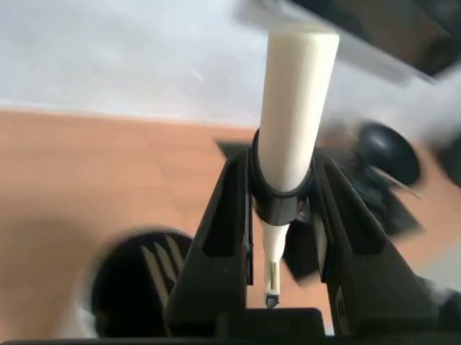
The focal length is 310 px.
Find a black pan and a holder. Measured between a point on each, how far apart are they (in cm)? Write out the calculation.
Black pan: pixel (387, 153), depth ≈ 107.6 cm
Holder: pixel (129, 288), depth ≈ 27.5 cm
Difference across the image ≈ 59.8 cm
Depth difference = 107.6 - 27.5 = 80.1 cm
Distance = sqrt(difference across the image^2 + depth difference^2) = sqrt(59.8^2 + 80.1^2) = 100.0 cm
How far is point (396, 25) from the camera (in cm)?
72.5
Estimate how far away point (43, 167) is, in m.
0.490
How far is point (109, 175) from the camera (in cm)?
54.7
